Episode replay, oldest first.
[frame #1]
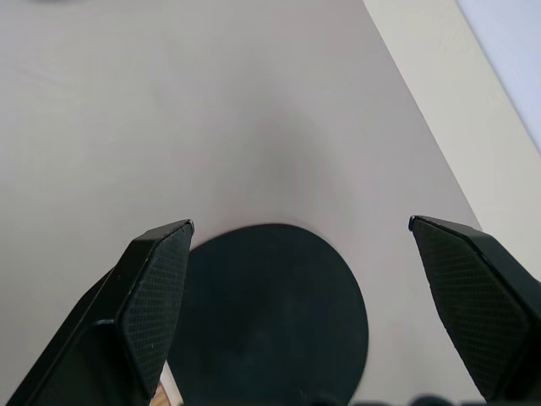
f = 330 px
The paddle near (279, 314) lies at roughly 21 centimeters from the camera.
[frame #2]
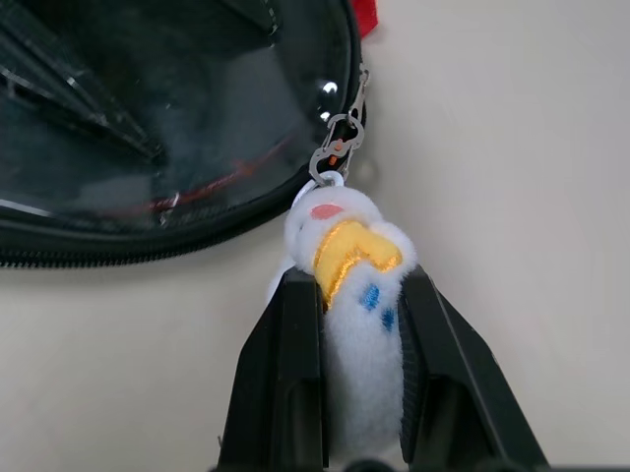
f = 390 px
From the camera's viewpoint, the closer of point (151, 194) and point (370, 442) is point (370, 442).
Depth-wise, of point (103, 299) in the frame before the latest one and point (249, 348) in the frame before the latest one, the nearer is point (103, 299) in the frame before the latest one.
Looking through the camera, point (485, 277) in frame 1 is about 7 centimeters away.
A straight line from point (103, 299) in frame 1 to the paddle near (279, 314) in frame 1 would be 16 centimeters long.
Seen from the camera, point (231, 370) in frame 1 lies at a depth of 18 centimeters.
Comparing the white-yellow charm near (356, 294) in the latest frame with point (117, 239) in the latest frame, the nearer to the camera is the white-yellow charm near (356, 294) in the latest frame.
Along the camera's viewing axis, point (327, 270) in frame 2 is 8 centimeters out.
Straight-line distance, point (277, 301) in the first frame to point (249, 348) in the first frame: 3 centimeters.
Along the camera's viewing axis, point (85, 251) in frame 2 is 10 centimeters out.
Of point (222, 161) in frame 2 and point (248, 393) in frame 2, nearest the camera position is point (248, 393) in frame 2.
